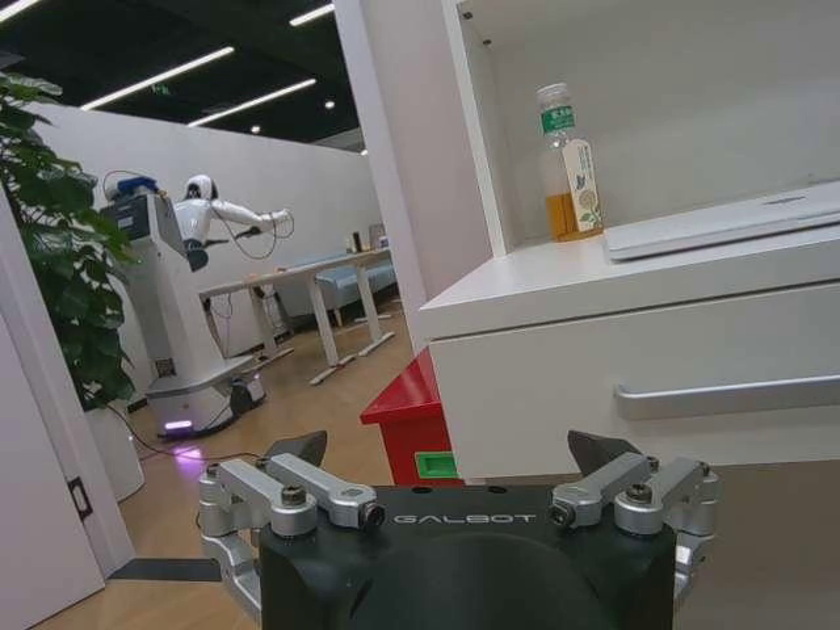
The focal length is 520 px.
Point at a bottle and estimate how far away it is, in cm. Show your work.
Location: (572, 209)
Edge pixels: (541, 165), (591, 157)
Apparent size = √((591 - 541)² + (165 - 157)²) = 51 px
Physical size ≈ 6.3 cm
Depth = focal length · physical size / apparent size = 520 · 6.3 / 51 = 64.2 cm
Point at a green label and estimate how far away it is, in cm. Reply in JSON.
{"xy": [558, 118], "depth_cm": 65.7}
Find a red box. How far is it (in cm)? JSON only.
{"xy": [407, 412], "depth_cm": 66.5}
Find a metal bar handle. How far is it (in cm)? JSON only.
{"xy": [811, 390], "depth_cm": 31.2}
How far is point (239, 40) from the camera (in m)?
5.294
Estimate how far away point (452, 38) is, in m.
0.647
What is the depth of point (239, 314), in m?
4.398
